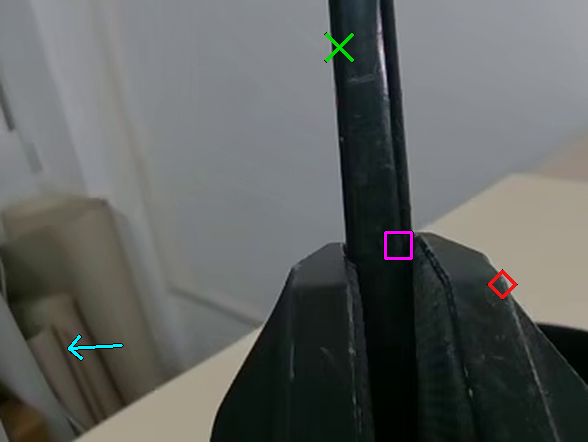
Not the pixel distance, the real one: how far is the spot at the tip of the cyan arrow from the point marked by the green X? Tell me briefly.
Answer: Straight line: 125.3 cm.
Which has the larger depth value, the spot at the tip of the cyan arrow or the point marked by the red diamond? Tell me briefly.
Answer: The spot at the tip of the cyan arrow lies farther out.
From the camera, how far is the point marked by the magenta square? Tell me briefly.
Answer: 9.0 cm.
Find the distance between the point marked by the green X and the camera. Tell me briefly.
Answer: Around 9.4 cm.
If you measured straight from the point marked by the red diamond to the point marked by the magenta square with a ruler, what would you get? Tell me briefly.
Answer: 1.6 cm or so.
